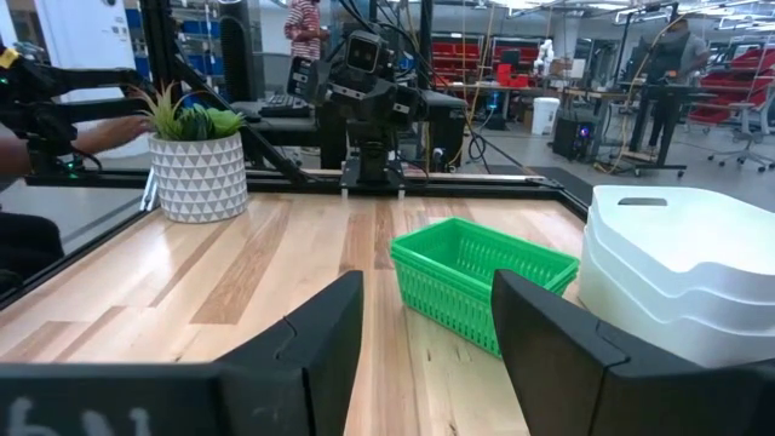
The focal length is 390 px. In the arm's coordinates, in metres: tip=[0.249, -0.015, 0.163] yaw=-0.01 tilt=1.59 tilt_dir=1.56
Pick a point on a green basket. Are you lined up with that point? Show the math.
Green basket: at (448, 253)
Where the gripper would land, going straight down: below the picture
Gap right in the picture ≈ 0.068 m
Gap up in the picture ≈ 0.345 m
Picture right, in the arm's axes = (cos(yaw), sin(yaw)) = (cos(-0.01), sin(-0.01)) = (1.000, -0.010)
Picture up, in the arm's axes = (-sin(yaw), cos(yaw)) = (0.010, 1.000)
Move = gap right * picture right + gap up * picture up = 0.068 * (1.000, -0.010) + 0.345 * (0.010, 1.000) = (0.071, 0.344) m
New position = tip + move = (0.249, -0.015) + (0.071, 0.344) = (0.320, 0.329) m
Distance to move = sqrt(0.071^2 + 0.344^2) = 0.351 m
Lined up (within 0.02 m)? 0.351 >= 0.02, so no
